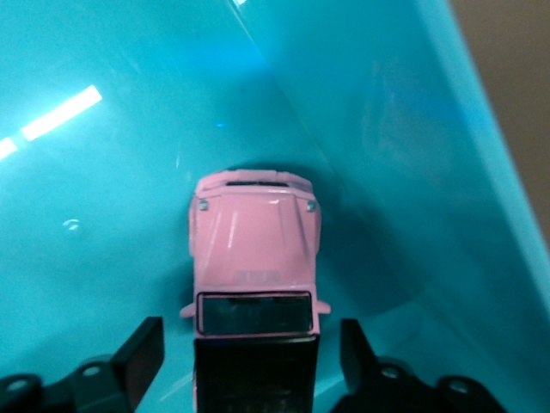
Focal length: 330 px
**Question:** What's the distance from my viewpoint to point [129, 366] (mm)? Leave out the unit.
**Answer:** 116

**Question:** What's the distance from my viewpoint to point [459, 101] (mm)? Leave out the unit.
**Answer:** 70

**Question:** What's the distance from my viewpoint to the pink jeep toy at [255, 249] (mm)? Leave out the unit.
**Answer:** 131

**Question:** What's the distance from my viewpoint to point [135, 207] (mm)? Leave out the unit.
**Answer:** 149

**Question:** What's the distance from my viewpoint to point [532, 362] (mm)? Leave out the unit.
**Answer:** 104

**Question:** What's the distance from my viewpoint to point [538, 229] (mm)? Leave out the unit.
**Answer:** 178

